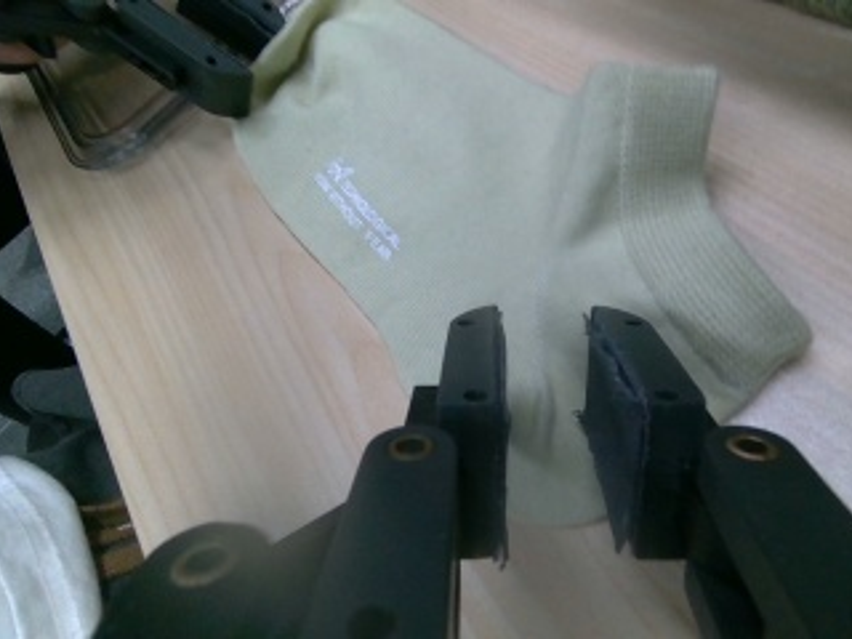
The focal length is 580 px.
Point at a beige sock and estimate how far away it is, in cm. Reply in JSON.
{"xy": [472, 190], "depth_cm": 15.0}
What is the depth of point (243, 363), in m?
0.154
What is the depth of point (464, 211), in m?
0.148
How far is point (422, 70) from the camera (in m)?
0.177
